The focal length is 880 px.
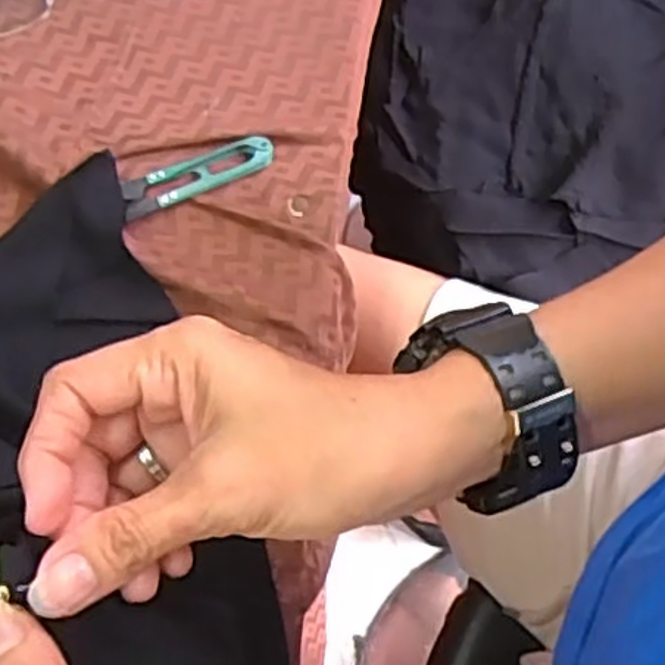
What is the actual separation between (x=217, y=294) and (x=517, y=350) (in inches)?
7.72

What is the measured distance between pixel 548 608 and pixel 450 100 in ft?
1.17

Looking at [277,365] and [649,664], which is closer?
[277,365]

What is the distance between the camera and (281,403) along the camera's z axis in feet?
0.86

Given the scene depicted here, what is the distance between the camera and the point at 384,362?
573mm

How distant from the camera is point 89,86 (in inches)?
19.50

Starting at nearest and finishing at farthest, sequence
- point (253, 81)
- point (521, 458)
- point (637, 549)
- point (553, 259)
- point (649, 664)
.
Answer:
1. point (521, 458)
2. point (649, 664)
3. point (637, 549)
4. point (253, 81)
5. point (553, 259)

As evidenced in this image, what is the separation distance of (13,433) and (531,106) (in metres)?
0.42

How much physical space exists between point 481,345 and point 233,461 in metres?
0.09

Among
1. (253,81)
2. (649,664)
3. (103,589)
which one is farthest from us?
(253,81)

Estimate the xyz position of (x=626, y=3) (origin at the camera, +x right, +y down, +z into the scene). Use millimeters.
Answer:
(221, -247, 653)

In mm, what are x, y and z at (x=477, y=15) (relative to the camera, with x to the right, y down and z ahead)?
(112, -246, 671)

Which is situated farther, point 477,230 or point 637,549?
point 477,230

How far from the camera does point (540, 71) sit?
63.3 centimetres

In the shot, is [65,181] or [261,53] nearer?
[65,181]

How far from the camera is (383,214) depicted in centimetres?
64.4

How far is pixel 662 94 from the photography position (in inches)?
24.43

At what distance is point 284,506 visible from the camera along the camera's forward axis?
0.26 m

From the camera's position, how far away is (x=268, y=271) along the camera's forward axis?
0.45 metres

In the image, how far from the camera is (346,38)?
1.662ft

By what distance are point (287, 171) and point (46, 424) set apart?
24.9 centimetres

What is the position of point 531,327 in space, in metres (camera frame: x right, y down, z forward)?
(0.066, -0.002, 0.294)

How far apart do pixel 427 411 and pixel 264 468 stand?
0.05 metres
